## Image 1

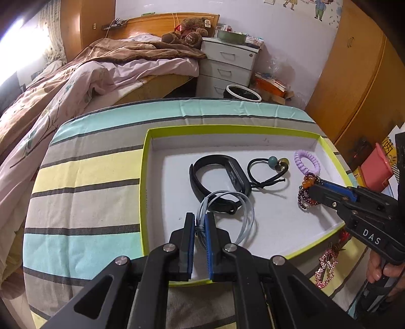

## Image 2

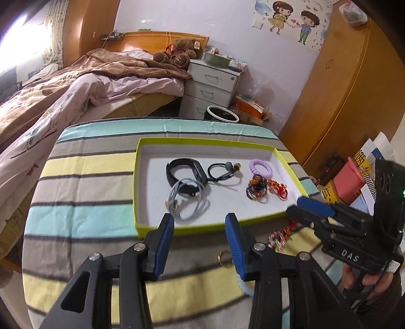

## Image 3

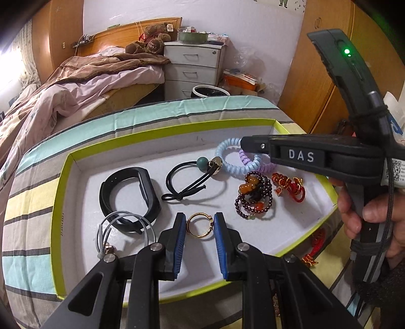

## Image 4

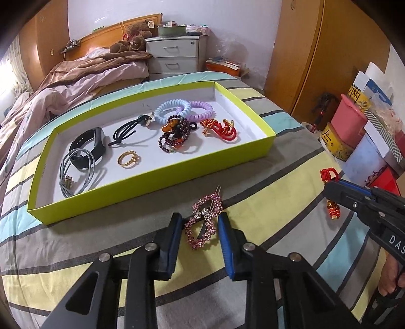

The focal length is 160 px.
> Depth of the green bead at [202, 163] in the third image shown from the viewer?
Around 16.1 centimeters.
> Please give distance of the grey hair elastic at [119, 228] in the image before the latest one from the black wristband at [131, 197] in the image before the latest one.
Around 3.6 centimeters.
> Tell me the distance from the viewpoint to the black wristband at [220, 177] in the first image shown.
Around 17.1 centimeters.
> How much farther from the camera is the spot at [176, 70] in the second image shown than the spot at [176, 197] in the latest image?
86.8 centimeters.
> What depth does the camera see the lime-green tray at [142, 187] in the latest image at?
Around 12.5 centimeters.
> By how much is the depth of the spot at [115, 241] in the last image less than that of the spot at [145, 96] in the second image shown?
66.3 centimeters.
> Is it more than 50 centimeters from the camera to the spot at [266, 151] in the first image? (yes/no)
No.
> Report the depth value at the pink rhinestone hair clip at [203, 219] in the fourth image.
Around 12.7 centimeters.
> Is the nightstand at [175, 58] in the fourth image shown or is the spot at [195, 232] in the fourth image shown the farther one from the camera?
The nightstand at [175, 58] in the fourth image shown.
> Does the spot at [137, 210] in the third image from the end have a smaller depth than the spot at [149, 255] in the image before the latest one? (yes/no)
No.
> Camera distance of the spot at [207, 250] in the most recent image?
Around 11.3 centimeters.
